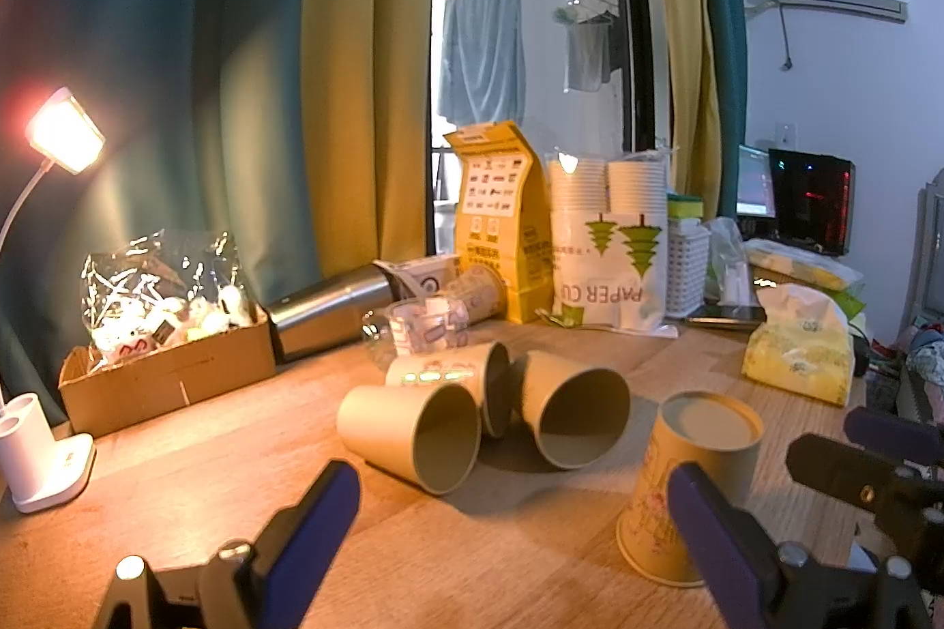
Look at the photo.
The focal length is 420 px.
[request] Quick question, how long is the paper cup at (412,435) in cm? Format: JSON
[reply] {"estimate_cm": 9.3}
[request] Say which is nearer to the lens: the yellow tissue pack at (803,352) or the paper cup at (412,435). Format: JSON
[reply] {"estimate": "paper cup"}
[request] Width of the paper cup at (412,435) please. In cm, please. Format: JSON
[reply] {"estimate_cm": 5.5}
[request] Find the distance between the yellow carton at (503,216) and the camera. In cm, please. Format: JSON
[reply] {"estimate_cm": 50.5}
